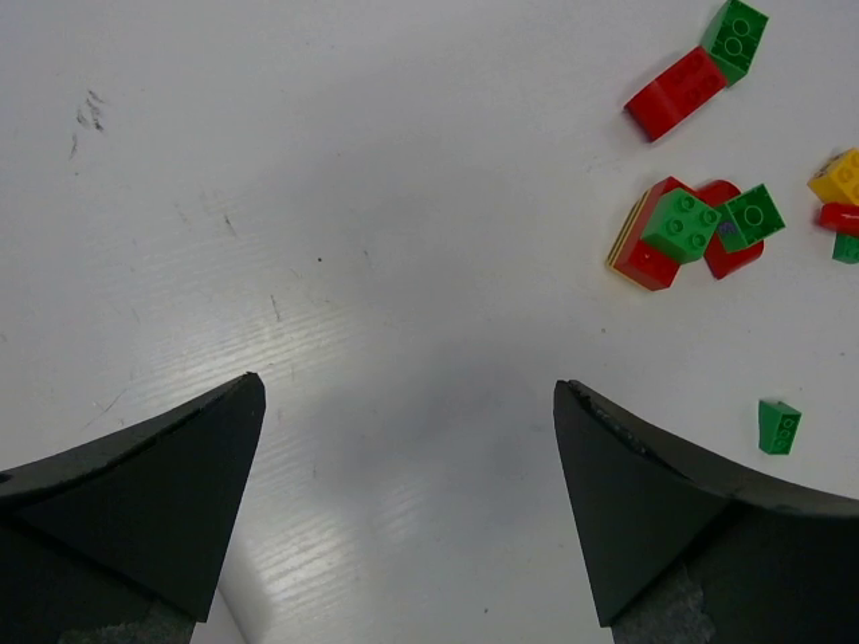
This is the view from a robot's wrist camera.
### tool tip to the tiny green brick at (776,416), distance please
[A] 31.5 centimeters
[B] 49.3 centimeters
[C] 77.3 centimeters
A

### Going 10 centimeters along the direction the fingers point: short of the red lego at (693,79) still?
[A] No
[B] Yes
B

### The red lego at (693,79) sideways from the fingers: how far?
[A] 17.2 centimeters to the right
[B] 17.2 centimeters to the left
A

